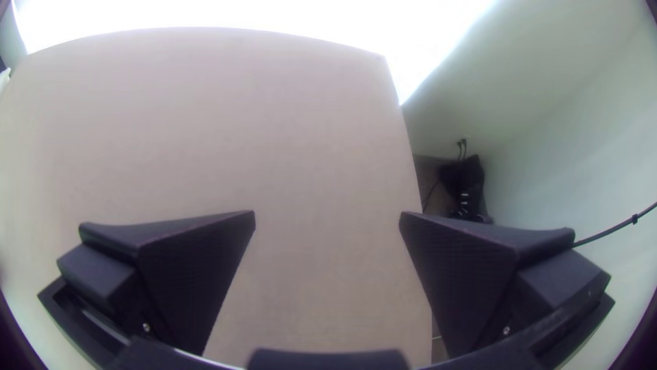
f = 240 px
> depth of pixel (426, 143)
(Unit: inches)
48 in.
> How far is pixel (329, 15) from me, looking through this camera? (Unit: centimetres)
58 cm.
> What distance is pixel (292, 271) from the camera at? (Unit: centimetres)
25 cm.
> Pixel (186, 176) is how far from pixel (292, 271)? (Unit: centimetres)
17 cm.
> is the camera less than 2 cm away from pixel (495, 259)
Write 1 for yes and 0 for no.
0
